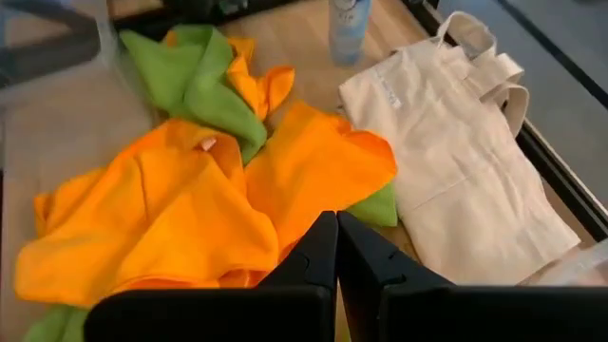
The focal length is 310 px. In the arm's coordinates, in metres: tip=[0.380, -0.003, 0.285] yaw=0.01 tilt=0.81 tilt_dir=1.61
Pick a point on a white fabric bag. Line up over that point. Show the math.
White fabric bag: pixel (488, 232)
Going straight down, the gripper lands at: (328, 292)
Error right in the image ≈ 0.193 m
Error up in the image ≈ 0.063 m
Image right, in the arm's axes = (cos(yaw), sin(yaw)) = (cos(0.01), sin(0.01)) = (1.000, 0.010)
Image up, in the arm's axes = (-sin(yaw), cos(yaw)) = (-0.010, 1.000)
Move = error right · image right + error up · image up = 0.193 · (1.000, 0.010) + 0.063 · (-0.010, 1.000) = (0.192, 0.065) m
Target = tip + move = (0.380, -0.003) + (0.192, 0.065) = (0.572, 0.062) m
Length of the move = √(0.192² + 0.065²) = 0.203 m
Already lined up (within 0.02 m)? 0.203 ≥ 0.02, so no
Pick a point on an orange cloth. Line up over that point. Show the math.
Orange cloth: pixel (172, 219)
Going straight down, the gripper lands at: (328, 292)
Error right in the image ≈ -0.186 m
Error up in the image ≈ 0.079 m
Image right, in the arm's axes = (cos(yaw), sin(yaw)) = (cos(0.01), sin(0.01)) = (1.000, 0.010)
Image up, in the arm's axes = (-sin(yaw), cos(yaw)) = (-0.010, 1.000)
Move = error right · image right + error up · image up = -0.186 · (1.000, 0.010) + 0.079 · (-0.010, 1.000) = (-0.187, 0.077) m
Target = tip + move = (0.380, -0.003) + (-0.187, 0.077) = (0.193, 0.074) m
Length of the move = √((-0.187)² + 0.077²) = 0.202 m
Already lined up (within 0.02 m)? 0.202 ≥ 0.02, so no
